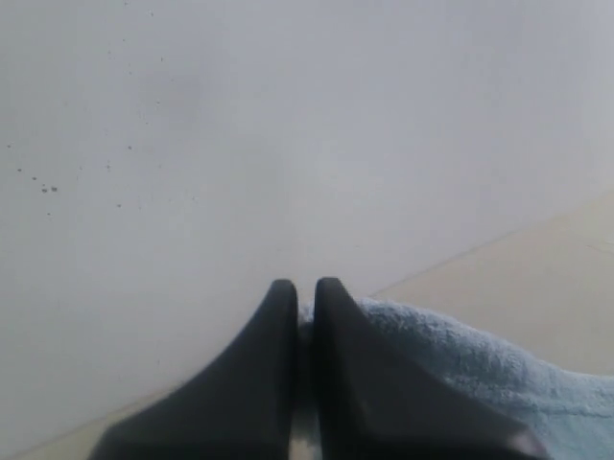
[request] The spot at pixel [585, 101] — depth? (Unit: metres)
[reply] 0.952 metres.
[request] The spot at pixel [399, 60] — depth? (Unit: metres)
[reply] 0.683 metres.
[request] The spot at pixel [336, 261] — depth? (Unit: metres)
[reply] 0.787 metres.
[request] The spot at pixel [49, 363] — depth? (Unit: metres)
[reply] 0.596 metres.
[request] The spot at pixel [596, 280] — depth? (Unit: metres)
[reply] 0.815 metres.
